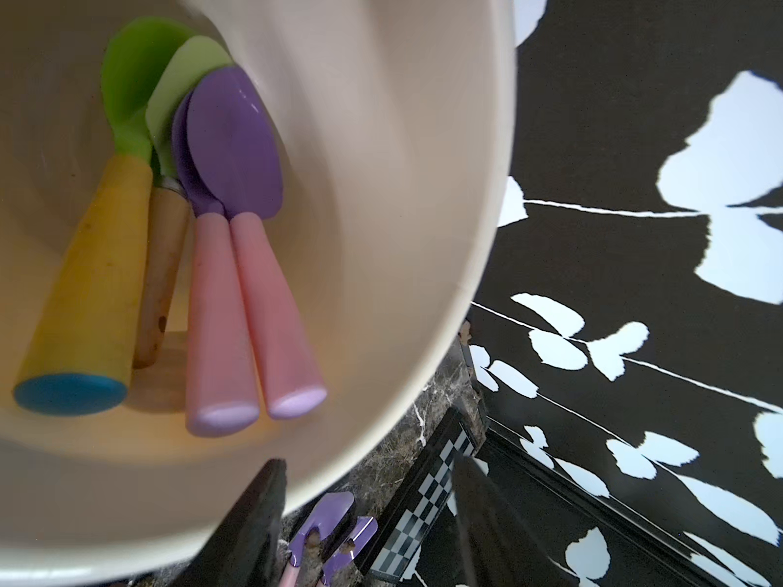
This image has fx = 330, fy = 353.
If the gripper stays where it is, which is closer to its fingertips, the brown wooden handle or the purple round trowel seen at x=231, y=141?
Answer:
The brown wooden handle
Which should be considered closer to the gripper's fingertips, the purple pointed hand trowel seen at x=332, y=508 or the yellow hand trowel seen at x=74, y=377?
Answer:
The yellow hand trowel
